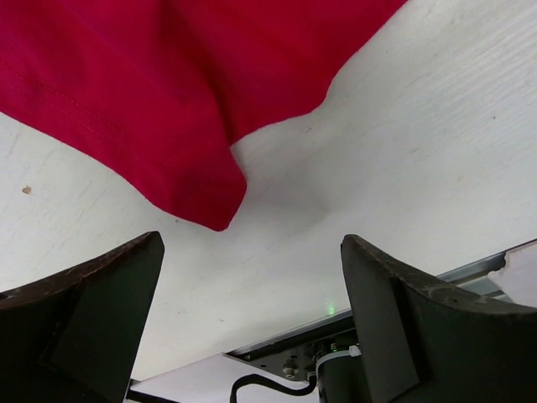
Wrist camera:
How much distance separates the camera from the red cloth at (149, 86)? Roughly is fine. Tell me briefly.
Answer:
Roughly 120 mm from the viewpoint.
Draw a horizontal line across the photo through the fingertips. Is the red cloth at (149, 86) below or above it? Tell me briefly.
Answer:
The red cloth at (149, 86) appears above the fingertips in the photo.
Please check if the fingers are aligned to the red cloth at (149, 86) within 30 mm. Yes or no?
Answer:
no
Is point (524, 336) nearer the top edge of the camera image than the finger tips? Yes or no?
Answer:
No.
